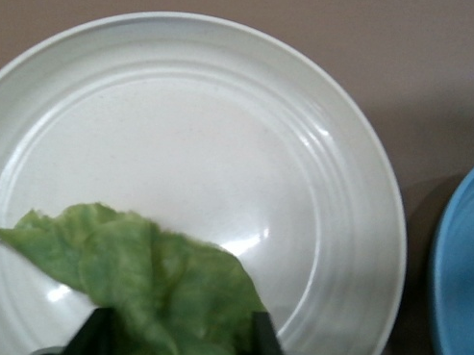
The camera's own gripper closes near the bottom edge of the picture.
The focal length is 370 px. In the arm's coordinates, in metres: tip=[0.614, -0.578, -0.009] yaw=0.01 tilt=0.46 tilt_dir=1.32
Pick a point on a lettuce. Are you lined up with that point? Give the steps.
Lettuce: at (184, 299)
Spot straight below the gripper: (181, 339)
Gap right in the image ~ 0.000 m
Gap up in the image ~ 0.015 m
Image right, in the arm's axes = (cos(yaw), sin(yaw)) = (cos(0.01), sin(0.01)) = (1.000, 0.010)
Image up, in the arm's axes = (-sin(yaw), cos(yaw)) = (-0.010, 1.000)
Move = gap right * image right + gap up * image up = 0.000 * (1.000, 0.010) + 0.015 * (-0.010, 1.000) = (0.000, 0.015) m
Goal = tip + move = (0.614, -0.578) + (0.000, 0.015) = (0.614, -0.563) m
Distance to move = sqrt(0.000**2 + 0.015**2) = 0.015 m
Lined up (within 0.02 m)? 0.015 < 0.02, so yes
